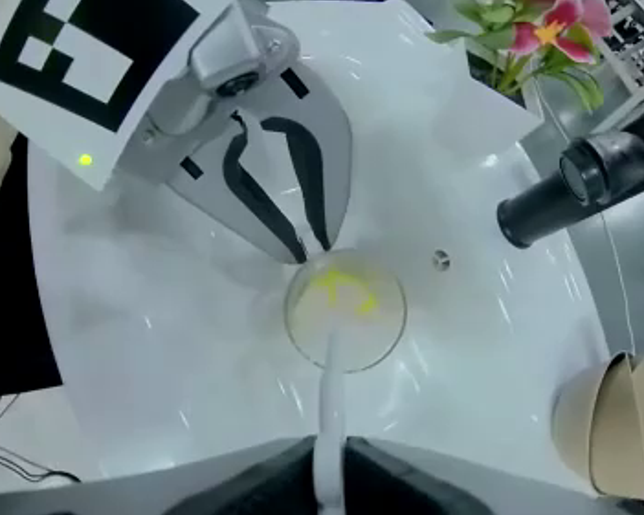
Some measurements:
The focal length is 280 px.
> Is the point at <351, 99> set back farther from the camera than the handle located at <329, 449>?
yes
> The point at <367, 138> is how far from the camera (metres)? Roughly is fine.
0.21
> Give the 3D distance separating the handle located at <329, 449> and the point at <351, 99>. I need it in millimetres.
243
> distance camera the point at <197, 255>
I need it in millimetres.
162
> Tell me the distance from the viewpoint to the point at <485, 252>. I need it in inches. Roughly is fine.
8
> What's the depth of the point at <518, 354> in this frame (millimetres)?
177
